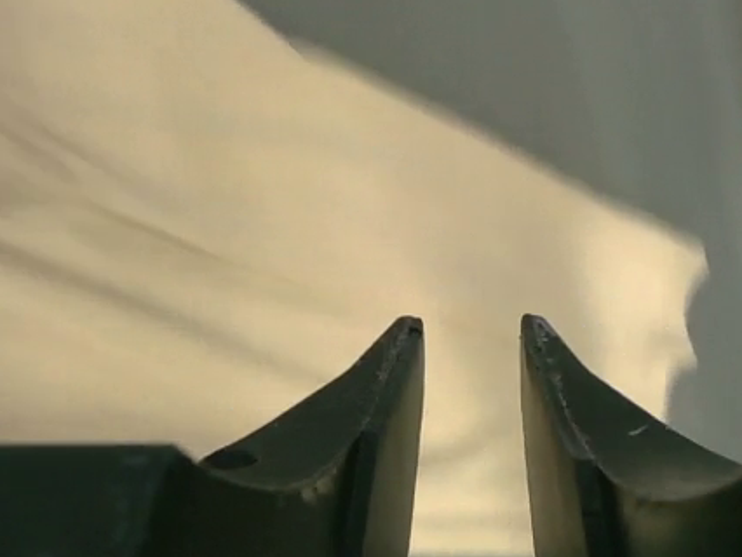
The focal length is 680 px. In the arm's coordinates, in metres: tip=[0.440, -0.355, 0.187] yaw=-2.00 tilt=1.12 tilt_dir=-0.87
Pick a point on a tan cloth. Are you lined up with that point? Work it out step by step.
Tan cloth: at (168, 216)
Going straight down, the gripper lands at: (209, 317)
Gap right in the picture ≈ -0.018 m
Gap up in the picture ≈ 0.038 m
Picture right, in the arm's axes = (cos(yaw), sin(yaw)) = (cos(-2.00), sin(-2.00)) = (-0.416, -0.909)
Picture up, in the arm's axes = (-sin(yaw), cos(yaw)) = (0.909, -0.416)
Move = gap right × picture right + gap up × picture up = -0.018 × (-0.416, -0.909) + 0.038 × (0.909, -0.416) = (0.042, 0.001) m
Goal = tip + move = (0.440, -0.355) + (0.042, 0.001) = (0.482, -0.354) m
Length of the move = √(0.042² + 0.001²) = 0.042 m
Lined up (within 0.02 m)? 0.042 ≥ 0.02, so no
